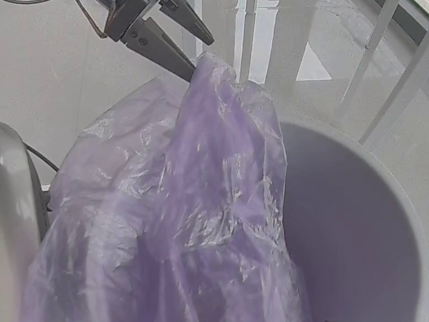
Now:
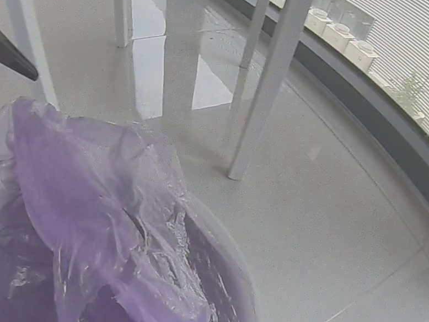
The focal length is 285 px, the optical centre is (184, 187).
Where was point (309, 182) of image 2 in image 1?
[424, 174]
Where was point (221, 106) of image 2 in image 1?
[348, 86]
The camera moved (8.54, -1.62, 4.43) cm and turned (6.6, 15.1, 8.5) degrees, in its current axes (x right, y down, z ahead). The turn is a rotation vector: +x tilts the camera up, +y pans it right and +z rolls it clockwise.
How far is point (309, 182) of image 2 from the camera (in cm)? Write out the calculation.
Same point in image 1: (424, 174)
Lens distortion: too large to triangulate
Depth by eye ≈ 48.0 cm
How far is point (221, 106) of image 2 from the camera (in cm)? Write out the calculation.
Same point in image 1: (348, 86)
Lens distortion: too large to triangulate
Depth by eye ≈ 57.9 cm
